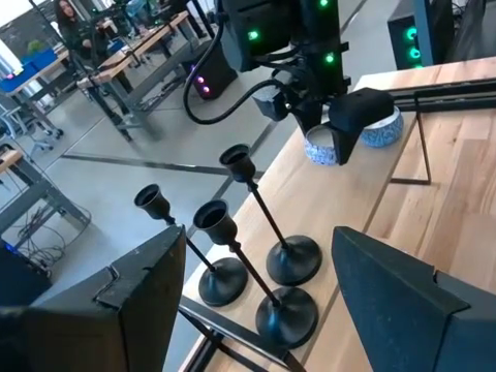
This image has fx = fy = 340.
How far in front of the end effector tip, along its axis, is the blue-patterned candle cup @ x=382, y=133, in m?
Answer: 0.361
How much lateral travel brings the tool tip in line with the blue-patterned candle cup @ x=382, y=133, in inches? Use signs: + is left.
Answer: -7.9
